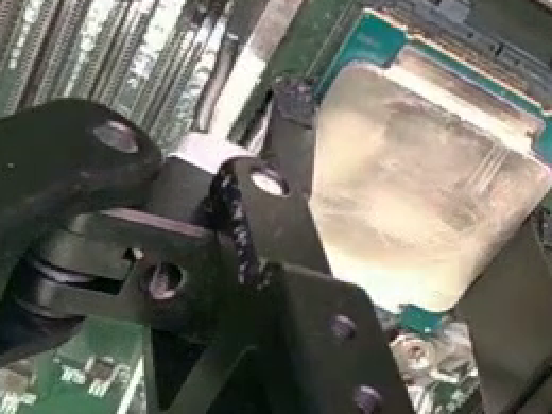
the spot at pixel (400, 277) distance to camera - 0.155 metres
farther from viewpoint the spot at pixel (98, 177) vs the spot at pixel (122, 387) - The spot at pixel (122, 387)
the spot at pixel (429, 277)–the spot at pixel (122, 387) distance - 0.081 metres
larger camera distance the spot at pixel (429, 277) or the spot at pixel (56, 277) - The spot at pixel (429, 277)
line length the spot at pixel (485, 69) to the spot at pixel (98, 177) - 0.071 metres
measured depth of the spot at pixel (381, 5) - 0.139 metres
